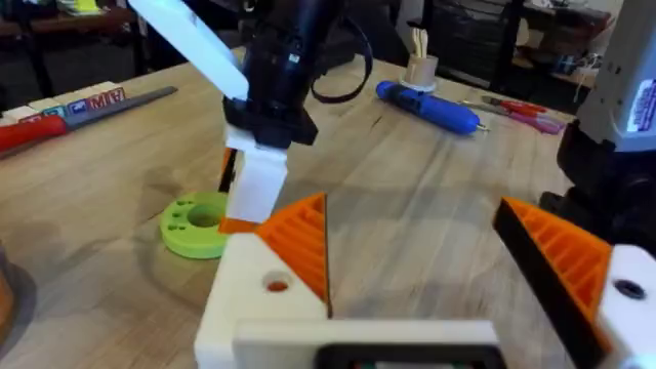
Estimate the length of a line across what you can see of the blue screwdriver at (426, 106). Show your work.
True span ≈ 21.8 cm
Endpoints: (378, 87), (486, 130)
Span in pixels = sqrt((486 - 378)^2 + (130 - 87)^2) = 116 px
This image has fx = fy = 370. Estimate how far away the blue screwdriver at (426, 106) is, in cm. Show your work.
Distance from the camera = focal length * true span / span in pixels = 370 * 21.8 / 116 = 69.5 cm
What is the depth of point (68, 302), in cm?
30.7
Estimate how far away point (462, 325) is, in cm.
9.2
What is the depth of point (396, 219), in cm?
45.1
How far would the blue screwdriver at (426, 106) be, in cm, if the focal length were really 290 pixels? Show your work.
Distance from the camera = focal length * true span / span in pixels = 290 * 21.8 / 116 = 54.5 cm
